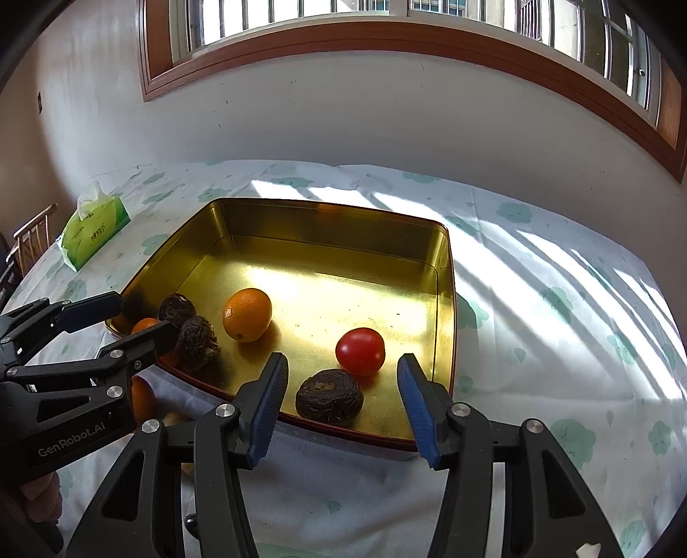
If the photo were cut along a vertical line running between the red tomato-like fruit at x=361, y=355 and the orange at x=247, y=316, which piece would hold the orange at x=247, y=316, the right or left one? Left.
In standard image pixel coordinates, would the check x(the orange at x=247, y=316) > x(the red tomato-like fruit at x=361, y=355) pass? No.
